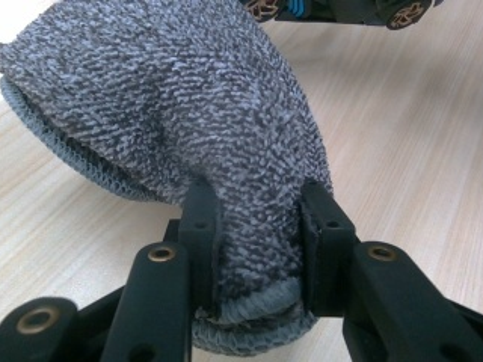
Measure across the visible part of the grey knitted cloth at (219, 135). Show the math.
True size ≈ 7.3 cm
Opposite edges: (138, 199), (294, 78)
Apparent size = sqrt((294 - 138)^2 + (199 - 78)^2) = 197 px
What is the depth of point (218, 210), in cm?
8.5
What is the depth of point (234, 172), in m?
0.089
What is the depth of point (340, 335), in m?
0.164
